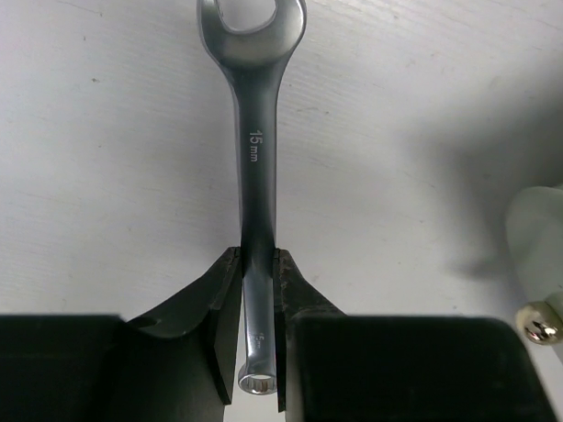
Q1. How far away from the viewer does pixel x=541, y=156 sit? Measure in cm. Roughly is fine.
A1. Seen from the camera, pixel x=541, y=156 lies at a depth of 21 centimetres.

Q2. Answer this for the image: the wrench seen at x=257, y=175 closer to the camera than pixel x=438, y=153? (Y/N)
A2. Y

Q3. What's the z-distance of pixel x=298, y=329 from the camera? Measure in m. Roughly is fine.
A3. Pixel x=298, y=329 appears at a camera distance of 0.04 metres.

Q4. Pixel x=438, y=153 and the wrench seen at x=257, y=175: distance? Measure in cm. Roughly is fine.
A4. The real-world distance between pixel x=438, y=153 and the wrench seen at x=257, y=175 is approximately 12 centimetres.

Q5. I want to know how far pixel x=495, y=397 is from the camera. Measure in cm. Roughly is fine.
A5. Along the camera's viewing axis, pixel x=495, y=397 is 3 centimetres out.

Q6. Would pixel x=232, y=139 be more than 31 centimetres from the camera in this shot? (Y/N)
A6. N

